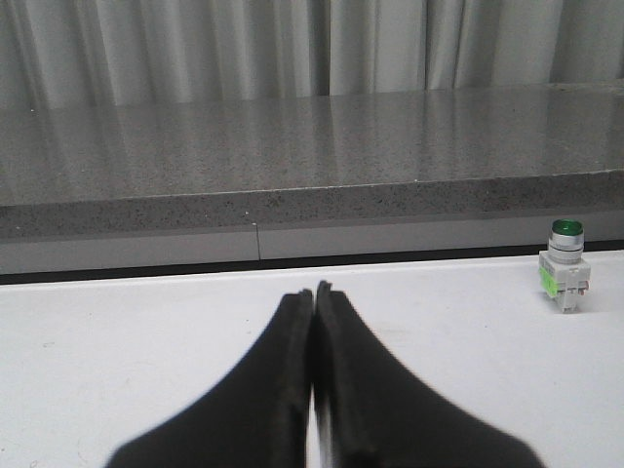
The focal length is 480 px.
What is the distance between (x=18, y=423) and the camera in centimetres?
35.1

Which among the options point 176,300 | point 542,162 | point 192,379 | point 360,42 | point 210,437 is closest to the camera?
point 210,437

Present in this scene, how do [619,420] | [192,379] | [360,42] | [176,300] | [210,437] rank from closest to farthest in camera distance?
[210,437] < [619,420] < [192,379] < [176,300] < [360,42]

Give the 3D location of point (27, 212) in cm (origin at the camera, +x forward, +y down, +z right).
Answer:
(51.2, 0.0, -30.3)

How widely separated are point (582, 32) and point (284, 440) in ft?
4.228

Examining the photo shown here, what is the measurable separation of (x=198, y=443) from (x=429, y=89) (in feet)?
3.575

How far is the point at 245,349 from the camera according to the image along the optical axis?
0.416m

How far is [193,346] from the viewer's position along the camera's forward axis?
16.70 inches

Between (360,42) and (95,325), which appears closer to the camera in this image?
(95,325)

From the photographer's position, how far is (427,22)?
40.96 inches

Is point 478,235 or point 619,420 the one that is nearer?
point 619,420

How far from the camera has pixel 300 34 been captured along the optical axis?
103.4cm

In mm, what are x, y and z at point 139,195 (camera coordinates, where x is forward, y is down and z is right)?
(517, -18, -186)

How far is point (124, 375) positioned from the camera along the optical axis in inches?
15.50

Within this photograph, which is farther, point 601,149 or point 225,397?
point 601,149

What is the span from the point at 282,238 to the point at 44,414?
27.3 centimetres

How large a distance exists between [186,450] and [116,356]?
0.400 meters

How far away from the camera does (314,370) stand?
0.350 ft

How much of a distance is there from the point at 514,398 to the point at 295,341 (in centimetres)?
31.4

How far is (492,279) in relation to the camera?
0.498 m

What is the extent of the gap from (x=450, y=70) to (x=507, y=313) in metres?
0.758

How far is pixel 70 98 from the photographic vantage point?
3.612 ft

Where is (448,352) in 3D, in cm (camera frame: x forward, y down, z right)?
(40.0, 11.6, 11.2)
